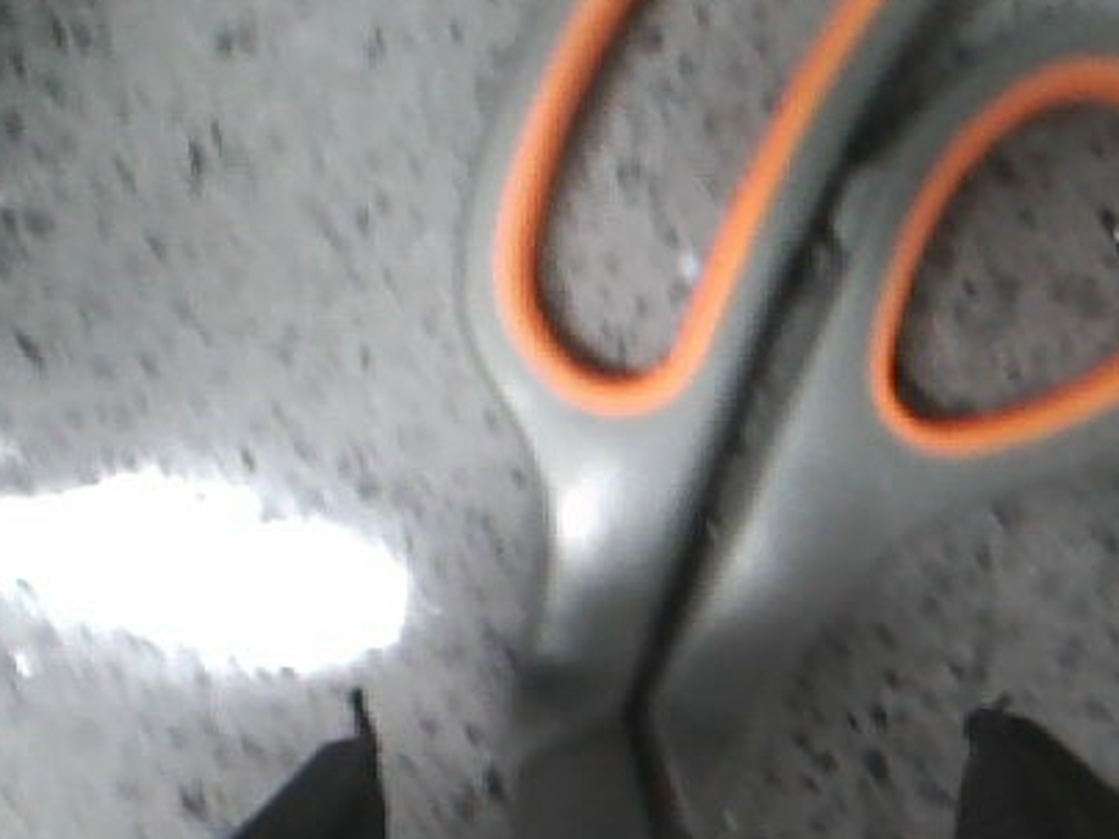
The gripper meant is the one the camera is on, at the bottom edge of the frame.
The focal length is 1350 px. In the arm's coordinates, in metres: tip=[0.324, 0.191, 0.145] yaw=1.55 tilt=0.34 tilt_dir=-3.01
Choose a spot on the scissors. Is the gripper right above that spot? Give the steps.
Scissors: at (674, 627)
Going straight down, the gripper lands at: (698, 761)
Gap right in the image ≈ -0.002 m
Gap up in the image ≈ 0.014 m
Image right, in the arm's axes = (cos(yaw), sin(yaw)) = (cos(1.55), sin(1.55)) = (0.021, 1.000)
Image up, in the arm's axes = (-sin(yaw), cos(yaw)) = (-1.000, 0.021)
Move = gap right · image right + gap up · image up = -0.002 · (0.021, 1.000) + 0.014 · (-1.000, 0.021) = (-0.014, -0.002) m
New position = tip + move = (0.324, 0.191) + (-0.014, -0.002) = (0.310, 0.189) m
Distance to move = √((-0.014)² + (-0.002)²) = 0.014 m
Lined up (within 0.02 m)? 0.014 < 0.02, so yes
